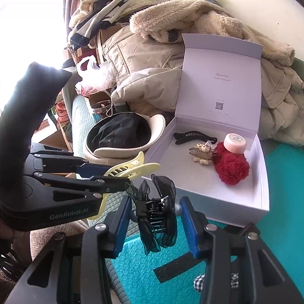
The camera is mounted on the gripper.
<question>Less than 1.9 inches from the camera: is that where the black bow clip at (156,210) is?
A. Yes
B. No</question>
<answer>B</answer>
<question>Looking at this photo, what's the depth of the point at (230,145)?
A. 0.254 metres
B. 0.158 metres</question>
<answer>A</answer>
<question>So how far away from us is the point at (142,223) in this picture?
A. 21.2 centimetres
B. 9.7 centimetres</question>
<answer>B</answer>
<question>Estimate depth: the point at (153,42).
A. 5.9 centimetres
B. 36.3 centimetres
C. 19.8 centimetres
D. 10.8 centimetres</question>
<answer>B</answer>
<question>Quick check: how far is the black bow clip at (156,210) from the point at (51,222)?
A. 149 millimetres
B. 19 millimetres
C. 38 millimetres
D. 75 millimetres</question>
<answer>D</answer>
